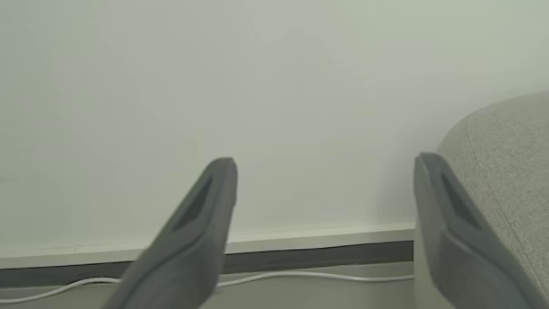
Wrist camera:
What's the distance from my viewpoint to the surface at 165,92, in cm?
Its depth is about 57 cm.
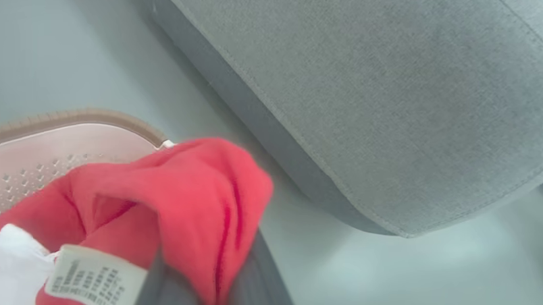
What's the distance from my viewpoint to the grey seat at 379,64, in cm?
Its depth is about 31 cm.
